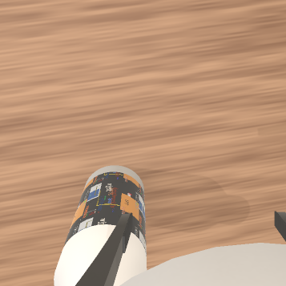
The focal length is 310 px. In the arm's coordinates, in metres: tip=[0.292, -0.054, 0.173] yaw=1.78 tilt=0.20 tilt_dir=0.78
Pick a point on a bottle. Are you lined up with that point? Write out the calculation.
Bottle: at (98, 223)
Going straight down, the gripper lands at: (169, 120)
Error right in the image ≈ -0.060 m
Error up in the image ≈ -0.043 m
Image right, in the arm's axes = (cos(yaw), sin(yaw)) = (cos(1.78), sin(1.78)) = (-0.208, 0.978)
Image up, in the arm's axes = (-sin(yaw), cos(yaw)) = (-0.978, -0.208)
Move = error right × image right + error up × image up = -0.060 × (-0.208, 0.978) + (-0.043) × (-0.978, -0.208) = (0.055, -0.050) m
New position = tip + move = (0.292, -0.054) + (0.055, -0.050) = (0.347, -0.104) m
Length of the move = √(0.055² + (-0.050)²) = 0.074 m
Lined up (within 0.02 m)? 0.074 ≥ 0.02, so no
